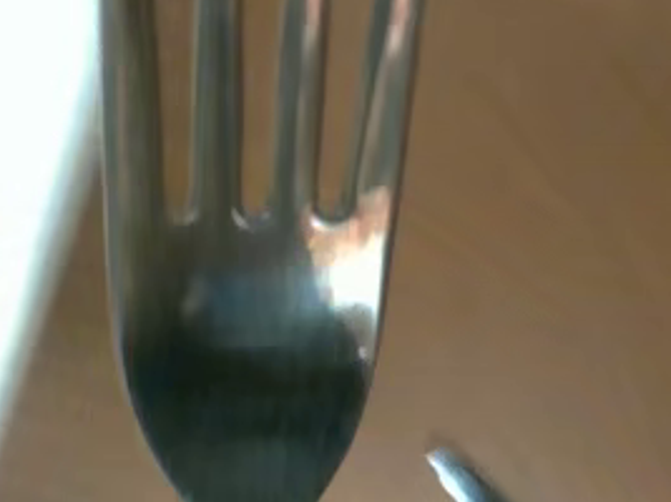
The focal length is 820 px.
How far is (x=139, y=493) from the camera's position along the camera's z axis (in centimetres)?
28.6

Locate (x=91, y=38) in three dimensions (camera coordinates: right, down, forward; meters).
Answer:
(-0.075, -0.065, 0.249)

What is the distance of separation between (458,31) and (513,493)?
17.0 centimetres

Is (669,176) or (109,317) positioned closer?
(109,317)

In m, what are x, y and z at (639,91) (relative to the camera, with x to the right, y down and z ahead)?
(0.110, -0.058, 0.316)

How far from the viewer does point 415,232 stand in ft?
0.998

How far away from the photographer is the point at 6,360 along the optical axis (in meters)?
0.240

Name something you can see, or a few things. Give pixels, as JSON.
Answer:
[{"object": "silver metal fork", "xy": [255, 342]}]

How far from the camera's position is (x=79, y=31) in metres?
0.249

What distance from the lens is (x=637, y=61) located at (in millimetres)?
318

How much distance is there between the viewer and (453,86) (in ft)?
1.020

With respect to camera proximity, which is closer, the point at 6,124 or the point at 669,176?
the point at 6,124

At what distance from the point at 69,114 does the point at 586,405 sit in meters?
0.206

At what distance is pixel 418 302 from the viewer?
30.1 centimetres

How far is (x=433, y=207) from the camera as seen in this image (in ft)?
1.002

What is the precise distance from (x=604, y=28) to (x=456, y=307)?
116mm

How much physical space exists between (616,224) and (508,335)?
57mm
